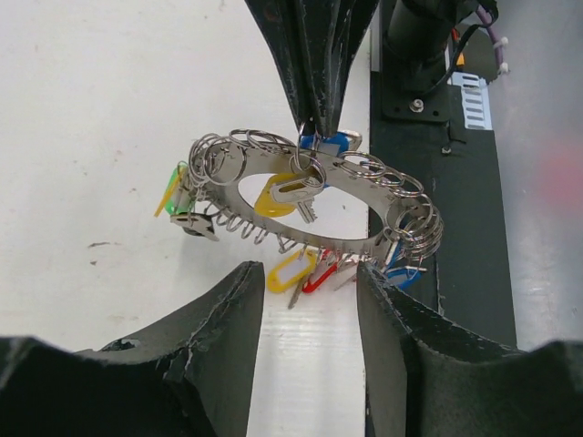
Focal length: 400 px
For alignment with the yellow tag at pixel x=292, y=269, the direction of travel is left.
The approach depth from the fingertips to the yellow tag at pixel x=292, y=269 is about 10 cm.
